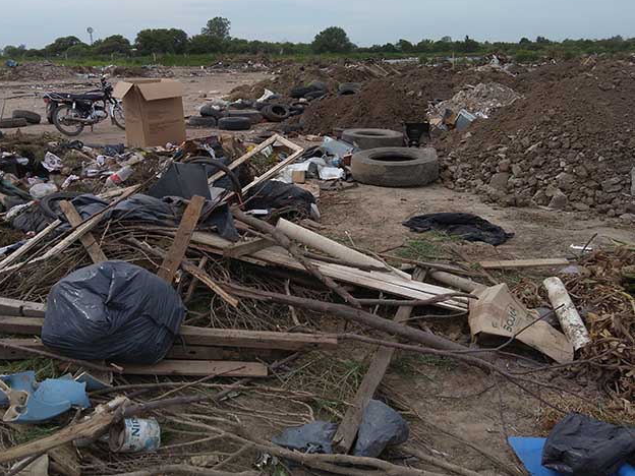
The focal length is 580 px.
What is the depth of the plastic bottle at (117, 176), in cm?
634.6
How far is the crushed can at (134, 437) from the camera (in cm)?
263.7
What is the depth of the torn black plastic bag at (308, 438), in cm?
273.4
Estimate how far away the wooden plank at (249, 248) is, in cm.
391.6
